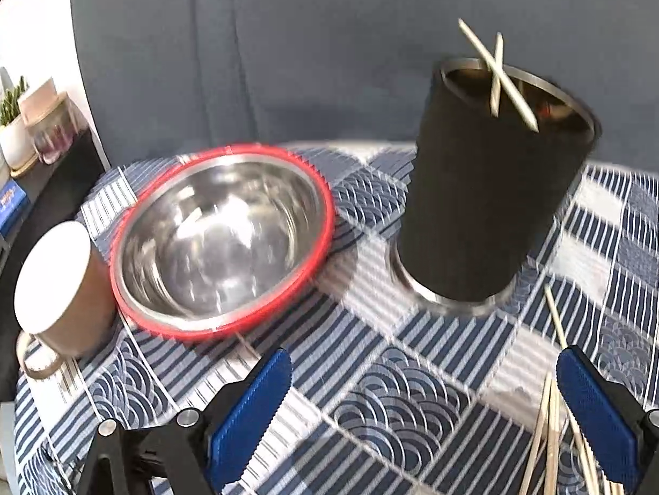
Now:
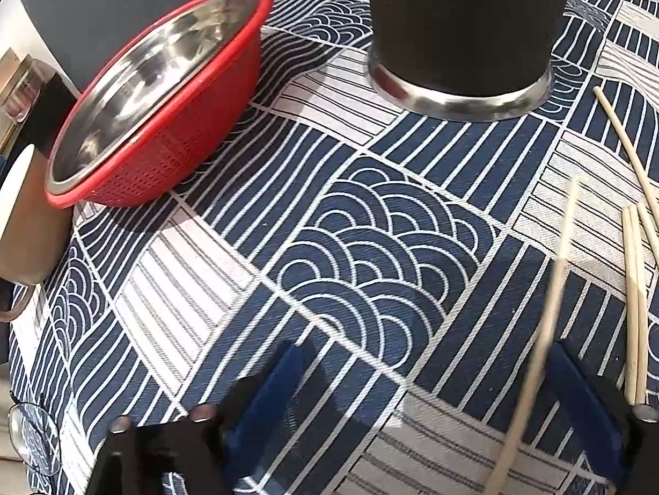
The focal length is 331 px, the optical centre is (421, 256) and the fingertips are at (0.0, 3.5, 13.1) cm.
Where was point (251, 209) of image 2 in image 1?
[312, 368]
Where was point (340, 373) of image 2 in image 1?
[378, 477]
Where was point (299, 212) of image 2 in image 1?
[348, 376]
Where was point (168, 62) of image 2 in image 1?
[224, 196]
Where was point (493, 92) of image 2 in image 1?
[476, 301]
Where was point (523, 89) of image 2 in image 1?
[495, 294]
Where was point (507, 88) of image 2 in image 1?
[485, 296]
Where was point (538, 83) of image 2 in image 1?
[506, 288]
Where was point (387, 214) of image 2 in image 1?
[408, 388]
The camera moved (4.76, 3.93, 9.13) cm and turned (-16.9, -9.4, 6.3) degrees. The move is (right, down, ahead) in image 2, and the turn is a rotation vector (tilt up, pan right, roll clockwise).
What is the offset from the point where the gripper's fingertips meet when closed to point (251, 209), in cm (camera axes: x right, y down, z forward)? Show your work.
Match in image 1: (312, 368)
Lens distortion: large, but it mostly cancels out here
With the camera's turn undone = (312, 368) rotated by (16.9, 9.4, -6.3) degrees = (381, 272)
Shift in x = 381 - 251 = 130 px
Pixels from centre = 381 - 421 = -40 px
Depth = (focal length × move right - pixels from centre × move ahead) / shift = (331 × 4.76 - (-40) × 9.13) / 130 = (1575.56 - (-365.2)) / 130 = 1940.76 / 130 = 14.9 cm
Right of the camera ≈ -8.5 cm
Down from the camera ≈ -2.3 cm
From the fingertips = (right, down, depth) - fingertips = (-8.5, -2.3, 14.9) - (0.0, 3.5, 13.1) = (-8.5, -5.8, 1.8) cm
Between the fingers? no
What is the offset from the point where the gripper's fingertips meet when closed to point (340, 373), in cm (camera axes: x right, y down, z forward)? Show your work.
Match in image 1: (378, 477)
Lens distortion: large, but it mostly cancels out here
With the camera's turn undone = (378, 477) rotated by (16.9, 9.4, -6.3) degrees = (451, 356)
Shift in x = 451 - 340 = 111 px
Pixels from centre = 451 - 421 = 30 px
Depth = (focal length × move right - pixels from centre × move ahead) / shift = (331 × 4.76 - 30 × 9.13) / 111 = (1575.56 - 273.9) / 111 = 1301.66 / 111 = 11.7 cm
Right of the camera ≈ -3.1 cm
Down from the camera ≈ 4.5 cm
From the fingertips = (right, down, depth) - fingertips = (-3.1, 4.5, 11.7) - (0.0, 3.5, 13.1) = (-3.1, 1.0, -1.4) cm
Between the fingers? maybe
